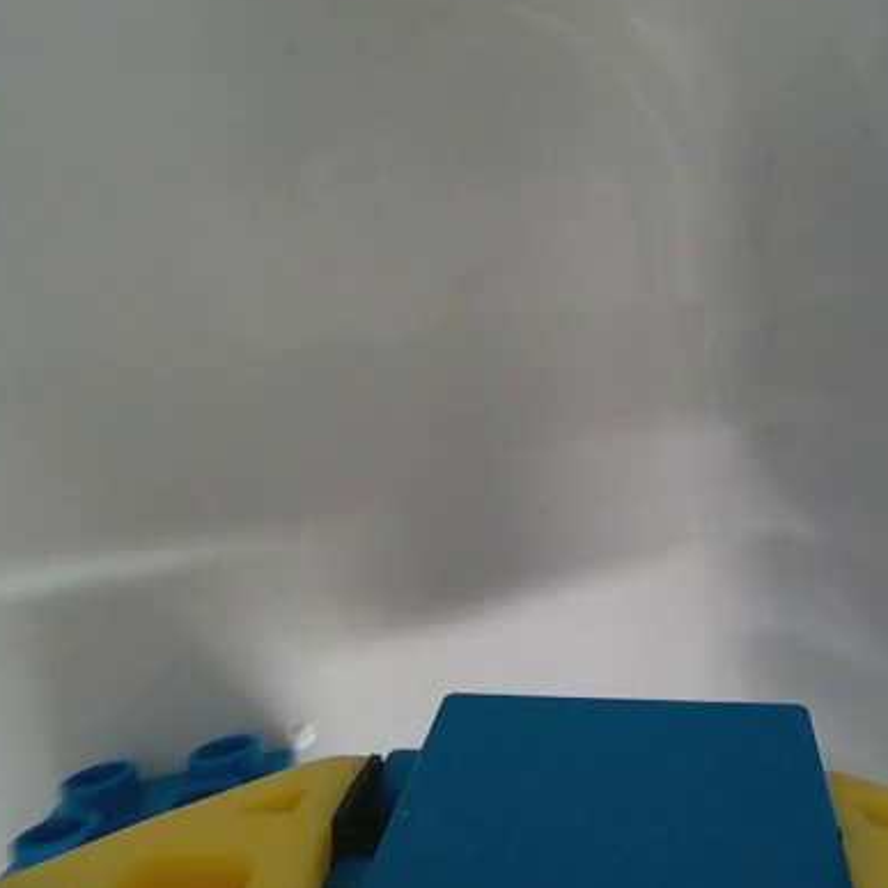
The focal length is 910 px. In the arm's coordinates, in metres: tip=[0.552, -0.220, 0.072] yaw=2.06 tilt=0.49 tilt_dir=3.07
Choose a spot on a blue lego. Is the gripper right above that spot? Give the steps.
Blue lego: pixel (606, 834)
Where the gripper would land: (586, 814)
Gap right in the picture ≈ -0.004 m
Gap up in the picture ≈ 0.007 m (as if seen from straight overhead; perspective puts the point's pixel below the landing spot)
Picture right, in the arm's axes = (cos(yaw), sin(yaw)) = (cos(2.06), sin(2.06)) = (-0.470, 0.883)
Picture up, in the arm's axes = (-sin(yaw), cos(yaw)) = (-0.883, -0.470)
Move = gap right · picture right + gap up · picture up = -0.004 · (-0.470, 0.883) + 0.007 · (-0.883, -0.470) = (-0.004, -0.007) m
Goal = tip + move = (0.552, -0.220) + (-0.004, -0.007) = (0.548, -0.227) m
Length of the move = √((-0.004)² + (-0.007)²) = 0.008 m
Lined up (within 0.02 m)? 0.008 < 0.02, so yes
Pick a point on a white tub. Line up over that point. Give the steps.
White tub: pixel (549, 271)
Where the gripper would land: (586, 814)
Gap right in the picture ≈ 0.006 m (as if seen from straight overhead; perspective puts the point's pixel left of the landing spot)
Gap up in the picture ≈ 0.064 m
Picture right, in the arm's axes = (cos(yaw), sin(yaw)) = (cos(2.06), sin(2.06)) = (-0.470, 0.883)
Picture up, in the arm's axes = (-sin(yaw), cos(yaw)) = (-0.883, -0.470)
Move = gap right · picture right + gap up · picture up = 0.006 · (-0.470, 0.883) + 0.064 · (-0.883, -0.470) = (-0.059, -0.025) m
Goal = tip + move = (0.552, -0.220) + (-0.059, -0.025) = (0.493, -0.245) m
Length of the move = √((-0.059)² + (-0.025)²) = 0.064 m
Lined up before the move (within 0.02 m)? 0.064 ≥ 0.02, so no
